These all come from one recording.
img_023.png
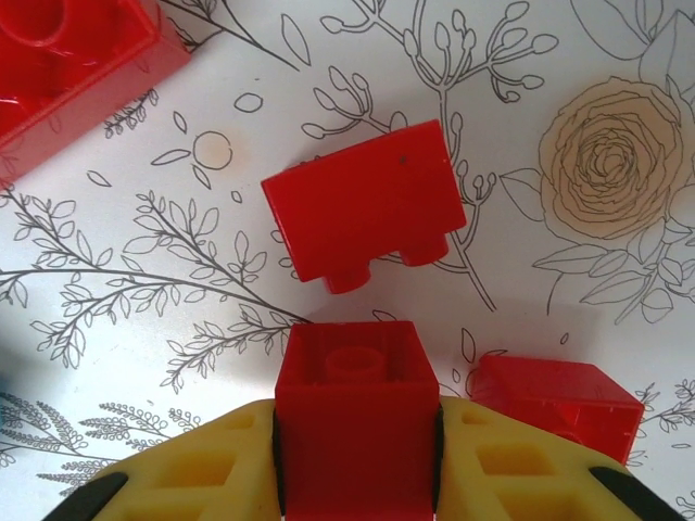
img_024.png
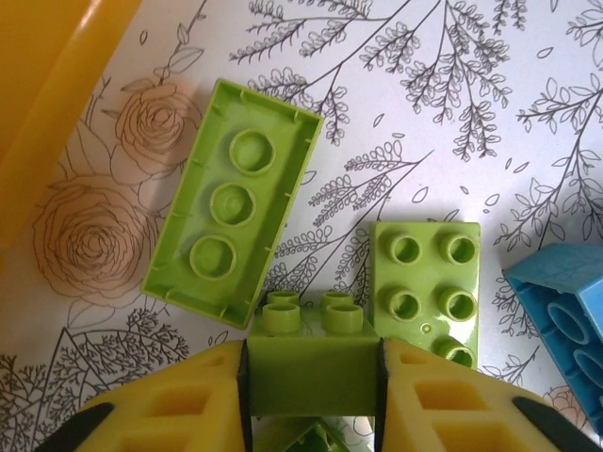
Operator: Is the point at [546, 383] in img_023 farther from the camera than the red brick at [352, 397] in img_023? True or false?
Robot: true
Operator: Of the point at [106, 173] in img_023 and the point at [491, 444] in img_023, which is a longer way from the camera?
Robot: That would be the point at [106, 173] in img_023.
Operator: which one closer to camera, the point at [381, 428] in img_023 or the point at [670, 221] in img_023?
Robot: It's the point at [381, 428] in img_023.
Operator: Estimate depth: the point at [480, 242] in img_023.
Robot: Looks like 10.7 centimetres.
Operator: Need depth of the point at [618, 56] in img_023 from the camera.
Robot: 9.7 centimetres from the camera.
